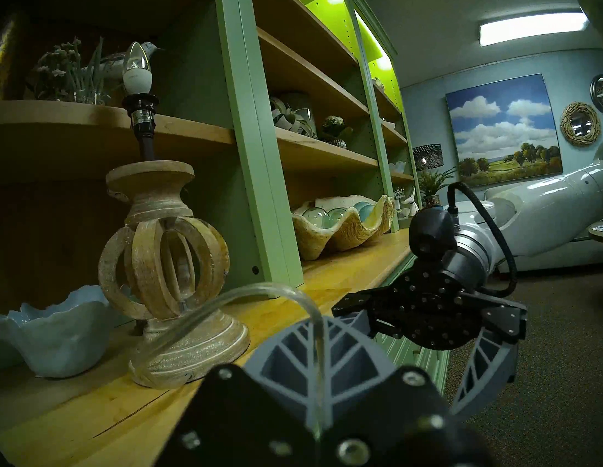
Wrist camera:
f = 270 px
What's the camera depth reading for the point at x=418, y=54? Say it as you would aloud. two hundred sixty-two centimetres
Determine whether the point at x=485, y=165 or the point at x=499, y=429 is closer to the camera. the point at x=499, y=429
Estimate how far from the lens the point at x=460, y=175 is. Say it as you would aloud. three hundred five centimetres
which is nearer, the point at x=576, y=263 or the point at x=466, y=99 the point at x=576, y=263
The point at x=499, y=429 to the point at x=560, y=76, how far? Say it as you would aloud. three hundred sixty-seven centimetres
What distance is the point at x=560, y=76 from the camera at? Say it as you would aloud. two hundred twenty-five centimetres
